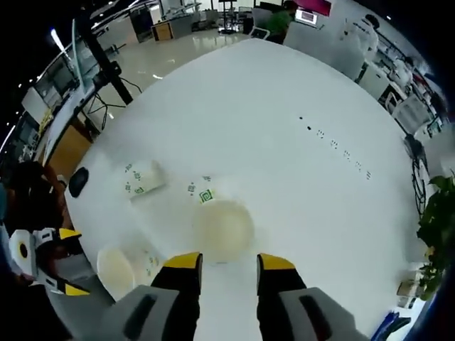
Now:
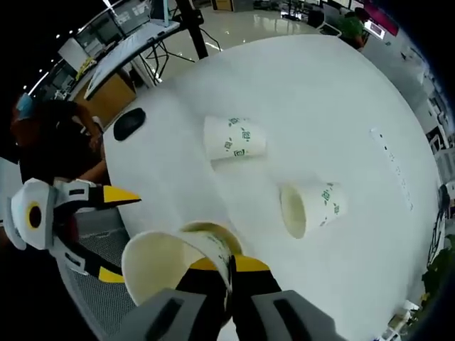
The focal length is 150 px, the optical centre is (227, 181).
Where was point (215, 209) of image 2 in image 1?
[140, 238]
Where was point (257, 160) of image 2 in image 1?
[162, 191]
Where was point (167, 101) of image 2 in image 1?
[101, 156]
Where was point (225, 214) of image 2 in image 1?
[148, 241]
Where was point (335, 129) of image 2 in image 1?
[237, 135]
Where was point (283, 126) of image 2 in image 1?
[181, 154]
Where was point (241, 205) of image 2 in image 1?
[156, 232]
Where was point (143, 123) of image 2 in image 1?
[87, 179]
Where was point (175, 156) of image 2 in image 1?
[110, 202]
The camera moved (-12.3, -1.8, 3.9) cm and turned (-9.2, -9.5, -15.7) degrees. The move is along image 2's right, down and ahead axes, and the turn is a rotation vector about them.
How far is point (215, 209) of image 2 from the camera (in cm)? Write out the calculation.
Match in image 1: (140, 238)
Lens distortion: too large to triangulate
Depth by eye ~ 23.1 cm
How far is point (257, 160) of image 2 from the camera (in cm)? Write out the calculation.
Match in image 1: (162, 191)
Lens distortion: too large to triangulate
Depth by eye ~ 24.0 cm
